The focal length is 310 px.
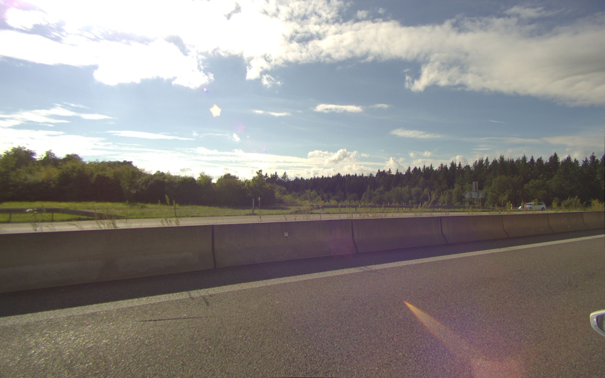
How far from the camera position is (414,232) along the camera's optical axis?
8999 mm

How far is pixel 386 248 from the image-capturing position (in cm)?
790

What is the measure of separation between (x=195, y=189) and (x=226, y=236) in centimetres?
3577

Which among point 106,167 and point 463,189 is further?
point 463,189

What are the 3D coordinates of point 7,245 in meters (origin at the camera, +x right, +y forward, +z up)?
(-4.41, 4.59, -0.77)

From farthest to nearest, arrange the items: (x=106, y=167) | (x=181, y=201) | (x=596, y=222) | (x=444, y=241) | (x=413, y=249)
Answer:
(x=106, y=167) → (x=181, y=201) → (x=596, y=222) → (x=444, y=241) → (x=413, y=249)

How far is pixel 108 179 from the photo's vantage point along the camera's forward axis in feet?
135

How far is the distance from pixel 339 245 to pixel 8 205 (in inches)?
558

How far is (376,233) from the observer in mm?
8271

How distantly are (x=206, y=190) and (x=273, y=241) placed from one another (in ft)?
115

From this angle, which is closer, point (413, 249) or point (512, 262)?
point (512, 262)

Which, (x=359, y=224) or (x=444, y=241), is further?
(x=444, y=241)

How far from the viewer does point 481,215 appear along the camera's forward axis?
1086 centimetres

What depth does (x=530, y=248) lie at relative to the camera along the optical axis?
27.0ft

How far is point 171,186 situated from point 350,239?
117 ft

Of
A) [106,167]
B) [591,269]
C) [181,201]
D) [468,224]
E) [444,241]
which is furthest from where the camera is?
[106,167]

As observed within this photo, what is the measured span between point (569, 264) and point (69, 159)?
52.9 metres

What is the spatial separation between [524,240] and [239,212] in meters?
17.5

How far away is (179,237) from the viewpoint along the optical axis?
5.76 metres

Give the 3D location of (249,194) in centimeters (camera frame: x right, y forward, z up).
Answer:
(-730, 4056, -36)

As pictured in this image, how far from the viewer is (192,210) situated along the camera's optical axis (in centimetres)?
2452

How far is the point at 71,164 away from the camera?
41.6 meters

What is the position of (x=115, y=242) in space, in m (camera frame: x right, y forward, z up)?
(-3.21, 5.26, -0.84)
